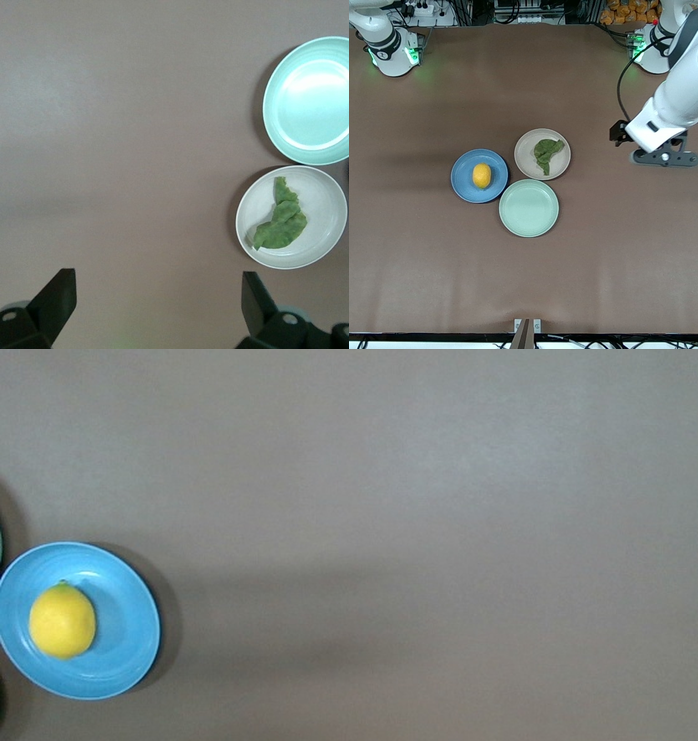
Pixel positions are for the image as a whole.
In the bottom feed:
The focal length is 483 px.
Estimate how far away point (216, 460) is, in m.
0.56
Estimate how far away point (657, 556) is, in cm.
58.4
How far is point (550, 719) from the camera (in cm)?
63.3
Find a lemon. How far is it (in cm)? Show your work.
Position in the image: (62, 621)
Endpoints: (45, 591), (79, 654)
Span in the image = √((79 - 45)² + (654 - 591)²) = 72 px
True span ≈ 8.0 cm
Distance = focal length · true span / span in the image = 483 · 8.0 / 72 = 53.7 cm
